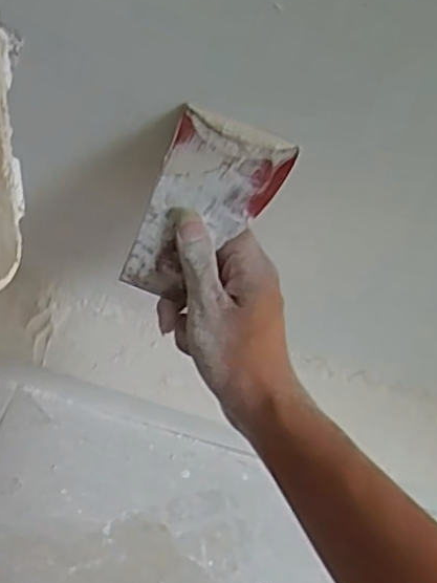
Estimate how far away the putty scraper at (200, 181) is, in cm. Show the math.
Endpoints: (241, 123), (174, 301)
Real span ≈ 12.1 cm
Span in pixels = √((241 − 174)² + (301 − 123)²) = 190 px
Focal length ≈ 670 px
Distance = focal length × real span ÷ span in pixels = 670 × 12.1 ÷ 190 = 42.7 cm
